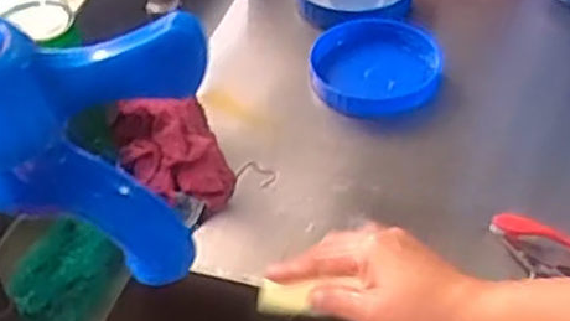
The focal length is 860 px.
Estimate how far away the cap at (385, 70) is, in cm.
84.9
